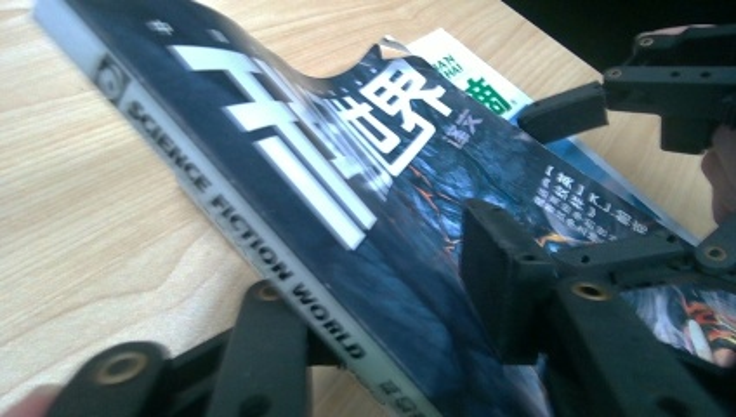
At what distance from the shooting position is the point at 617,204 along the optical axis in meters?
0.18

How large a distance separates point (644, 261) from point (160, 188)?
0.611 ft

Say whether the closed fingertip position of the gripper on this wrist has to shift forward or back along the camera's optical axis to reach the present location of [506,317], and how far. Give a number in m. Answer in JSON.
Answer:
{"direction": "back", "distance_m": 0.037}

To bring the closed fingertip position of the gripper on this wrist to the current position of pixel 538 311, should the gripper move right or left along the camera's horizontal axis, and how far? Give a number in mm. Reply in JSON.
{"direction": "right", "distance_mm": 24}

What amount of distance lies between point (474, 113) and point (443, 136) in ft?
0.09

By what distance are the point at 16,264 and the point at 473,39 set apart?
297 mm

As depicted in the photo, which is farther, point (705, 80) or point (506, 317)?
point (705, 80)

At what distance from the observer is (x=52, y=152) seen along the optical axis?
5.99 inches

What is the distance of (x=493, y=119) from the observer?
0.20m

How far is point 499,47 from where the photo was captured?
29.2 centimetres

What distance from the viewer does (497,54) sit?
0.938 feet

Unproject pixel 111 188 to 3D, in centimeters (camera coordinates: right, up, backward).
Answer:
(-10.4, 0.8, -15.1)

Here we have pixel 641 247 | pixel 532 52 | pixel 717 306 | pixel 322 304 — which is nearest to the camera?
pixel 322 304

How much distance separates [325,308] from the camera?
72 mm

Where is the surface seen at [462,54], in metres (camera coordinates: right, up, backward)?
(0.058, 0.096, -0.234)

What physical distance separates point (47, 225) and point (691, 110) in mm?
258

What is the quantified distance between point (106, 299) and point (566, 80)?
1.067ft

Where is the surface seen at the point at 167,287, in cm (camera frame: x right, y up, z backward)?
(-7.4, -2.9, -13.8)

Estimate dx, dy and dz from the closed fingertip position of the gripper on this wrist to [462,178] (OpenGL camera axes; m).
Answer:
(0.034, 0.021, -0.060)

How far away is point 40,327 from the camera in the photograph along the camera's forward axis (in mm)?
121

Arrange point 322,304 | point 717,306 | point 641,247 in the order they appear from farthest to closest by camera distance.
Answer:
point 717,306
point 641,247
point 322,304

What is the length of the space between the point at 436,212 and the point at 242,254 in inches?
3.23

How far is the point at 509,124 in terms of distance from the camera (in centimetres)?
19.9

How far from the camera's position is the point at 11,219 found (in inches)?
5.32

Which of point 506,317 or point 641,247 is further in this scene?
point 641,247

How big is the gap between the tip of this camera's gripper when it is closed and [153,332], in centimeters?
9.3
